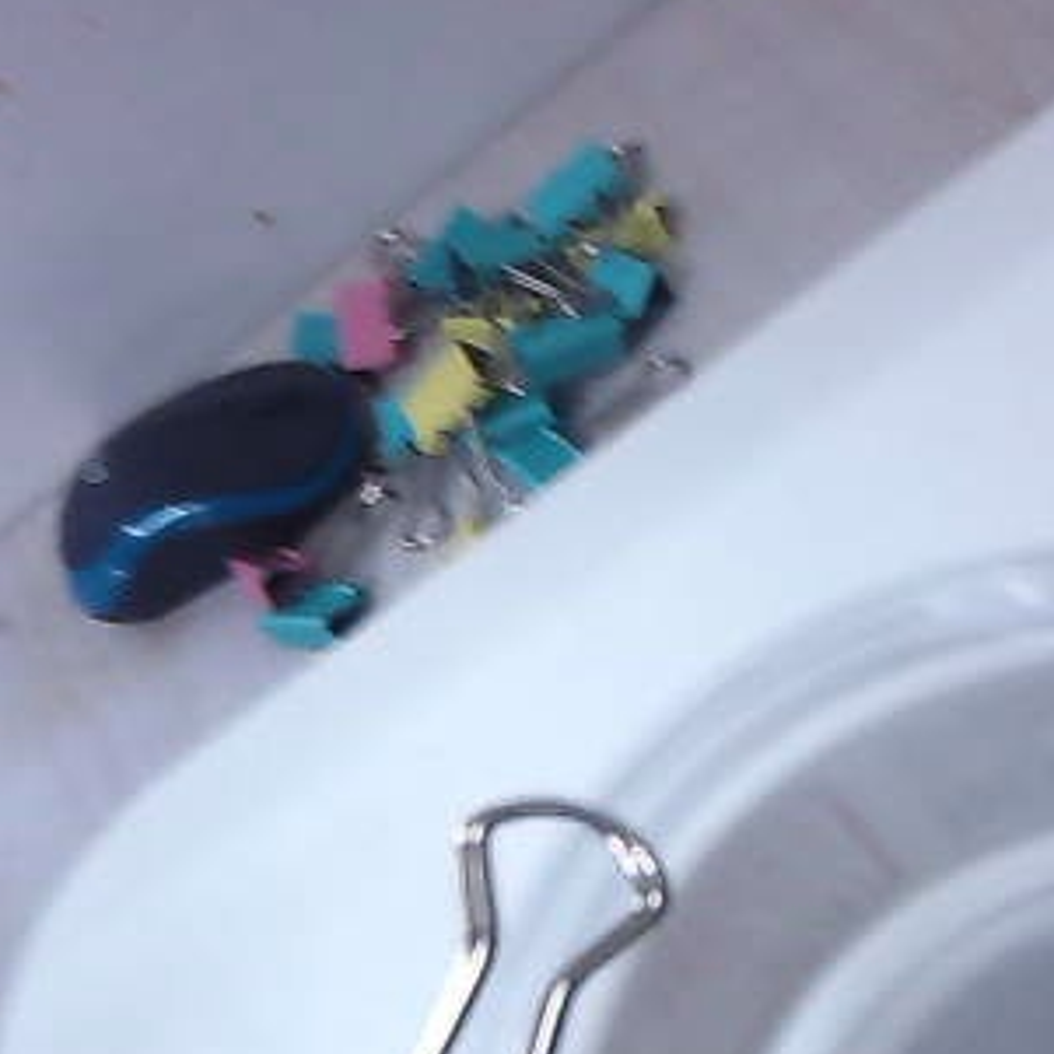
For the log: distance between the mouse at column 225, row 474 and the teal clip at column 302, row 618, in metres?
0.049
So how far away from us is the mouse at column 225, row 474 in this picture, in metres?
0.421
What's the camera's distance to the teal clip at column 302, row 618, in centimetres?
40.4
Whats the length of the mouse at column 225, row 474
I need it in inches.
3.7
